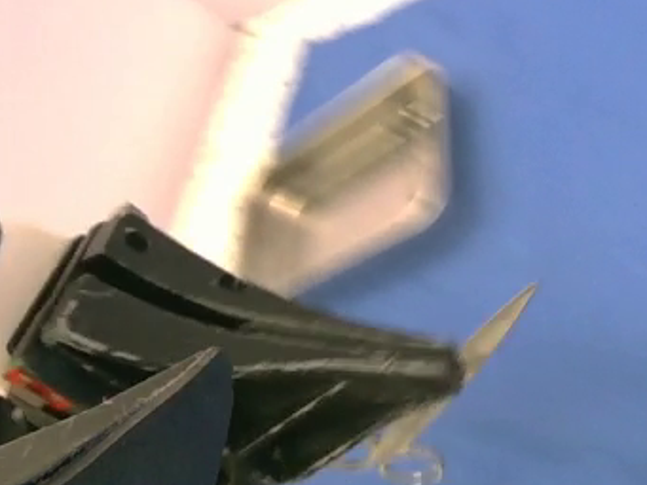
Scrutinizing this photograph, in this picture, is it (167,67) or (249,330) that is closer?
(249,330)

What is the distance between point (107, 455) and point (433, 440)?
383mm

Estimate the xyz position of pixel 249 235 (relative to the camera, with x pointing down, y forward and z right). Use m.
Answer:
(-0.005, 0.690, -0.064)

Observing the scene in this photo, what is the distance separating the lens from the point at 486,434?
0.427 m

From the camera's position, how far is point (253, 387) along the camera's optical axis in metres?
0.237

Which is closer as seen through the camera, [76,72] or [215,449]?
[215,449]

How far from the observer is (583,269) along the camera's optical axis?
1.399 ft

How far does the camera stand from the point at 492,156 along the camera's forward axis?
1.762ft

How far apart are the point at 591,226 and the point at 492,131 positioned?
0.138 meters

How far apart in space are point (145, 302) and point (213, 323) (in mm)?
22

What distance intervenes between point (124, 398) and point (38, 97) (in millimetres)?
833

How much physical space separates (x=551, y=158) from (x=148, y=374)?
343 millimetres

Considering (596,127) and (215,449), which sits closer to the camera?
(215,449)

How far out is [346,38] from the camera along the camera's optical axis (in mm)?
803

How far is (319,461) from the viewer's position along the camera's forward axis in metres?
0.249

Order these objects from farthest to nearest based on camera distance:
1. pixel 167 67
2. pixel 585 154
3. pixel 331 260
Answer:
pixel 167 67, pixel 331 260, pixel 585 154

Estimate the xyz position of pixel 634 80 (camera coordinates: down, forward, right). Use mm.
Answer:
(-106, 462, 200)

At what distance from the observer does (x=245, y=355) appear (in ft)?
0.770

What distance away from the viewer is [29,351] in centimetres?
22.8

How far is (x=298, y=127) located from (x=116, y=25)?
0.300 meters

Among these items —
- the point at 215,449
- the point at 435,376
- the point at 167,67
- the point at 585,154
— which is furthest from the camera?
the point at 167,67

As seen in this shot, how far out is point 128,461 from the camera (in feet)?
0.352

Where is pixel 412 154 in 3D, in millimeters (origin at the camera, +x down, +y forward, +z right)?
(-73, 623, 75)
